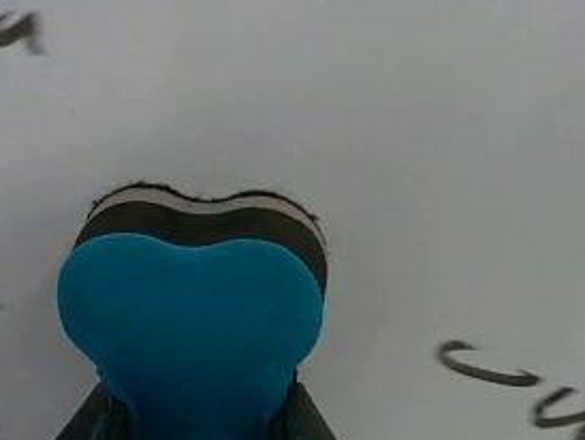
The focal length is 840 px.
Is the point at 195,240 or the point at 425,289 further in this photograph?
the point at 425,289

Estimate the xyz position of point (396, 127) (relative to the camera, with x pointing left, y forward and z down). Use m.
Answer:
(-0.016, 0.138, -0.015)

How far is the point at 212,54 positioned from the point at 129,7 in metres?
0.014

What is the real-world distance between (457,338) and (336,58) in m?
0.056

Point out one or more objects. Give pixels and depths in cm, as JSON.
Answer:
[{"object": "blue bone-shaped eraser", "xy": [191, 342], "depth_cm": 12.1}]

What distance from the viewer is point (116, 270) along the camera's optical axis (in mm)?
119

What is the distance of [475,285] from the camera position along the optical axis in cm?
15.0

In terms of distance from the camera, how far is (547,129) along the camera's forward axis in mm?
140

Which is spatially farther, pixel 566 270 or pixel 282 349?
pixel 566 270

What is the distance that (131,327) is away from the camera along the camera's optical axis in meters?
0.121

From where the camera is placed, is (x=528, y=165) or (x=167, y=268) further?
(x=528, y=165)

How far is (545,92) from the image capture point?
0.449ft

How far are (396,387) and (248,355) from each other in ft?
0.154

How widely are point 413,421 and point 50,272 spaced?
0.243 feet

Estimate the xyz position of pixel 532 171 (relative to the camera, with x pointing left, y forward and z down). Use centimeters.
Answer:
(-3.9, 14.2, -0.8)

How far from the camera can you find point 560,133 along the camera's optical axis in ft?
0.460

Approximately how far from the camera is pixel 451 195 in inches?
5.64

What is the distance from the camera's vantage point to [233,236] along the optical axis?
0.119 metres
